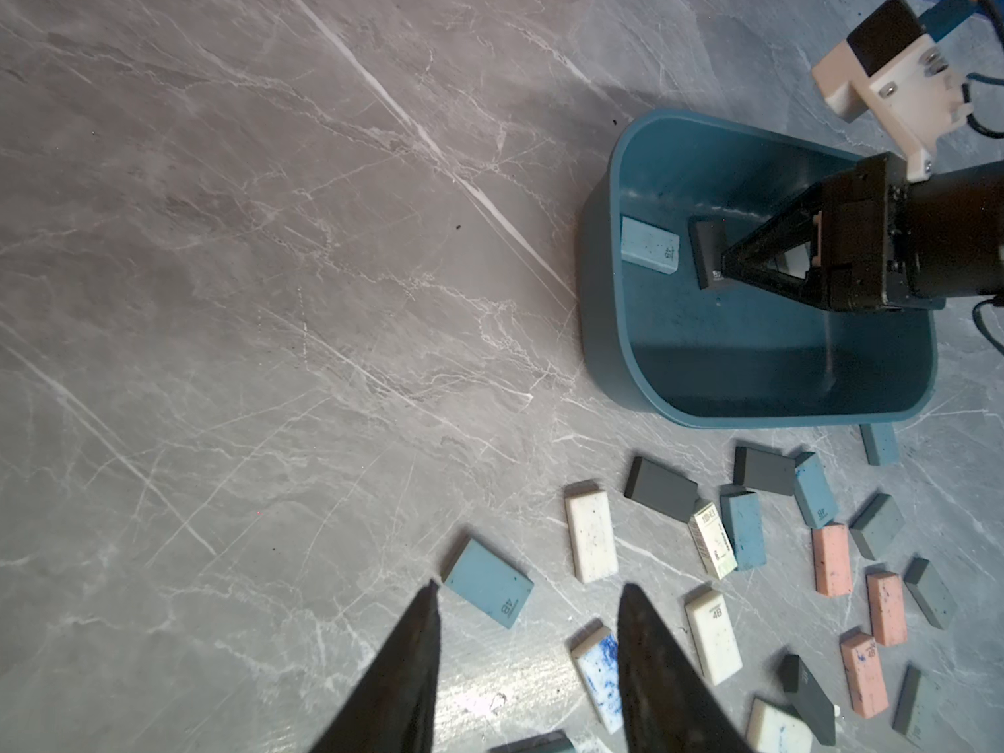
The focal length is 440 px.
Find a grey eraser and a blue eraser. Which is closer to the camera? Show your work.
Grey eraser: pixel (705, 253), depth ≈ 30.8 cm
Blue eraser: pixel (488, 584), depth ≈ 23.2 cm
Compare the depths: 23.2 < 30.8
Closer to the camera: blue eraser
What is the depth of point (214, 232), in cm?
22.0
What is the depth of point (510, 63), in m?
0.290
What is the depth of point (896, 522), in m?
0.342
